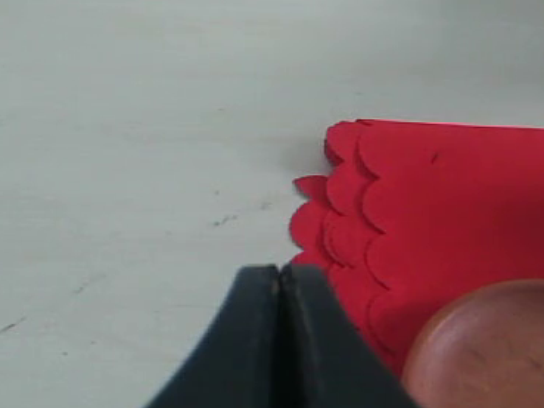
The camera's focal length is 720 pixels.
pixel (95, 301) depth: 334 mm
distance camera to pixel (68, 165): 403 mm
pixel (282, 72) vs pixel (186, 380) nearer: pixel (186, 380)
